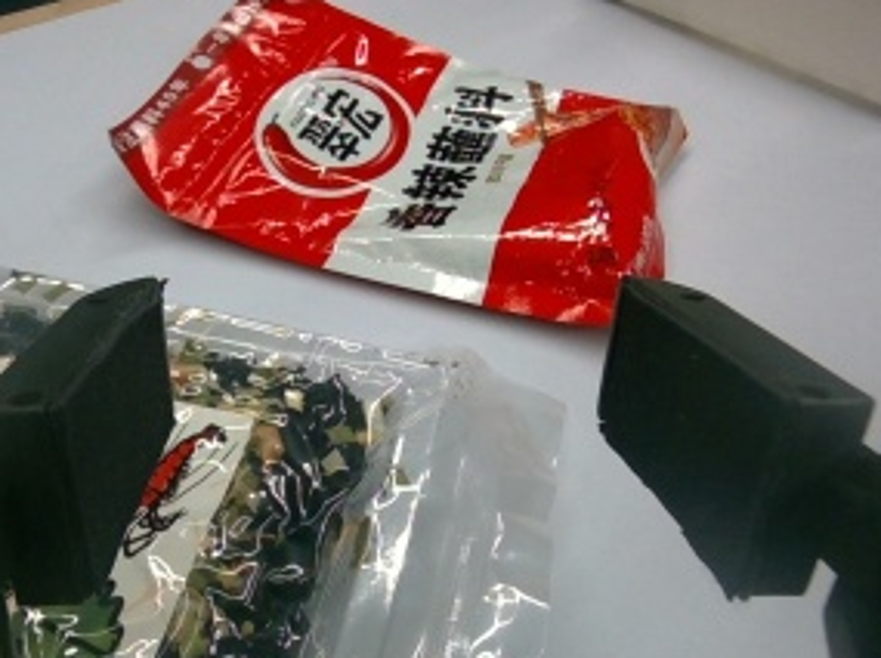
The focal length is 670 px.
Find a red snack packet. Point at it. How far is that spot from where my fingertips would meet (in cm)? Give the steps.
Where the fingertips would meet: at (375, 323), depth ≈ 10.8 cm
Red snack packet: at (394, 165), depth ≈ 28.1 cm
Ahead = object depth − fingertip depth = 28.1 − 10.8 = 17.3 cm
Right of the fingertips ≈ 1.5 cm
Down from the fingertips ≈ -7.4 cm
Distance = √(ahead² + right² + down²) = √(17.3² + 1.5² + (-7.4)²) = 18.9 cm
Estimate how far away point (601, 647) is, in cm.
16.1
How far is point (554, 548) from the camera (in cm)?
17.7
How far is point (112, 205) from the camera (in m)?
0.27
